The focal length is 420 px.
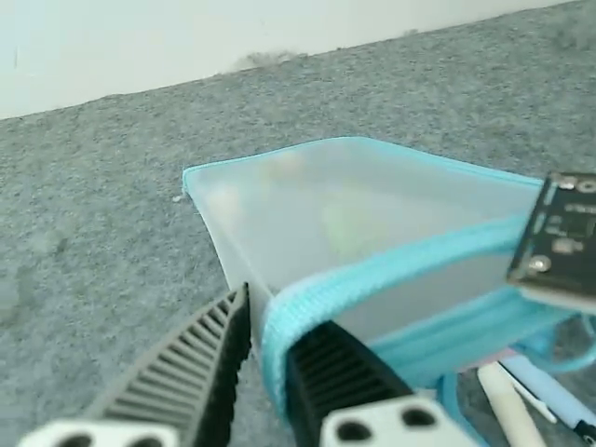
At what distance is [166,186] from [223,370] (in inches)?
9.33

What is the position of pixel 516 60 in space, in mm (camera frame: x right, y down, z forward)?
(193, -144, 370)

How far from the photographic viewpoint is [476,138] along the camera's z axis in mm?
303

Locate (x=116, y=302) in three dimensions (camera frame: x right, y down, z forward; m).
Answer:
(-0.103, 0.044, 0.242)

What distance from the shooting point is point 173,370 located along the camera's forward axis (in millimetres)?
92

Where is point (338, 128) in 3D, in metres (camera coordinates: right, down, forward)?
(0.033, -0.076, 0.333)

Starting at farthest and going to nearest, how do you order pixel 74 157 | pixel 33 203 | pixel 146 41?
1. pixel 146 41
2. pixel 74 157
3. pixel 33 203

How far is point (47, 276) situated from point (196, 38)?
0.823 ft

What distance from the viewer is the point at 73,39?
0.38m

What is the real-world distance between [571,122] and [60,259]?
36.3cm

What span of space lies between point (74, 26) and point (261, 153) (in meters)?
0.21

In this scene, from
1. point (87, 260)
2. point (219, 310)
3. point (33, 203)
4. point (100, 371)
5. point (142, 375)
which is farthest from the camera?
point (33, 203)

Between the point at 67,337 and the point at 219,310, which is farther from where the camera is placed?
the point at 67,337

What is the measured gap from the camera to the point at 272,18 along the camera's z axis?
0.39 m

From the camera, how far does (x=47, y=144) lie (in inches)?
14.66

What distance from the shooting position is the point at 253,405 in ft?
0.62

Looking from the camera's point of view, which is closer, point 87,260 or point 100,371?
point 100,371

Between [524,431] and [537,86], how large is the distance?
27.9cm

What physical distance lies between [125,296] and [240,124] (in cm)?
17.6

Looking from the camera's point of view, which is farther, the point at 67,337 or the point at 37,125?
the point at 37,125

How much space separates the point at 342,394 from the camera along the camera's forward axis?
8.6 centimetres

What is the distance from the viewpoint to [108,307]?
0.785ft

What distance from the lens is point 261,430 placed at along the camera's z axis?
183 mm
